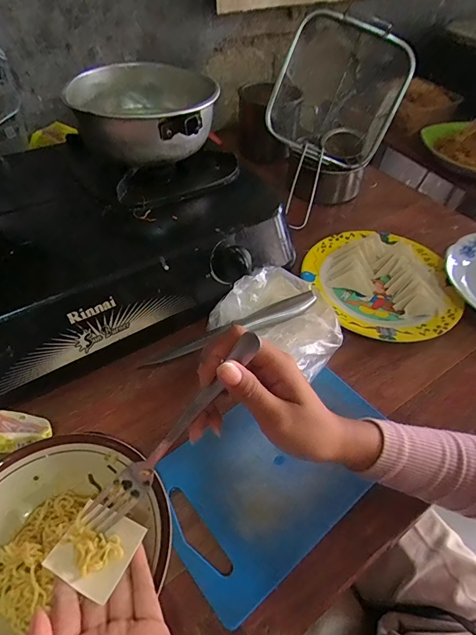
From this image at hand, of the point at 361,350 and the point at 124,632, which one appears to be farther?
the point at 361,350

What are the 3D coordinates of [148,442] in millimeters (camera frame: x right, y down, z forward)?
(-93, 130, 402)

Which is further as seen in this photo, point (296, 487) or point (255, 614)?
point (296, 487)

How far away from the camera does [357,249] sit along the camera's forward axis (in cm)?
58.0

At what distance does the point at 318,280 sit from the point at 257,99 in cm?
43.8

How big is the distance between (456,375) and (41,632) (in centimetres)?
47.3

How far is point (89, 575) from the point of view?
24.9 centimetres

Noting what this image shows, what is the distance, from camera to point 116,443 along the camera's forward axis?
0.348 m

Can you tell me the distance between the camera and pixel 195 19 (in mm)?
717

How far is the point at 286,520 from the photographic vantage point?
353mm

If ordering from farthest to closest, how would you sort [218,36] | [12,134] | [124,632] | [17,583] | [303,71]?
1. [303,71]
2. [218,36]
3. [12,134]
4. [17,583]
5. [124,632]

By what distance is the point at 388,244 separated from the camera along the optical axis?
0.610 meters

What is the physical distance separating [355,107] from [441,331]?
17.94 inches

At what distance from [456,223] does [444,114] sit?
0.511m

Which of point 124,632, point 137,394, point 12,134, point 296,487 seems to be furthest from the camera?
point 12,134

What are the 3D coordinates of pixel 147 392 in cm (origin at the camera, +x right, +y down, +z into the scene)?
(-10.3, 8.5, 44.0)

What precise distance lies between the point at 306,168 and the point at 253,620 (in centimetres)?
59.5

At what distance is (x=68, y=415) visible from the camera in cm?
42.1

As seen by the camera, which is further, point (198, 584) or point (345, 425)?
point (198, 584)

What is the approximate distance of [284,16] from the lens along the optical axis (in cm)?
81.8

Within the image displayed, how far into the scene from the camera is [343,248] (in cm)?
58.1

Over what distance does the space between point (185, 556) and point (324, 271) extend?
0.392 meters

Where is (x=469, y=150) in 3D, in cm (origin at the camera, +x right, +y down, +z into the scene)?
(48.9, -35.2, 82.4)
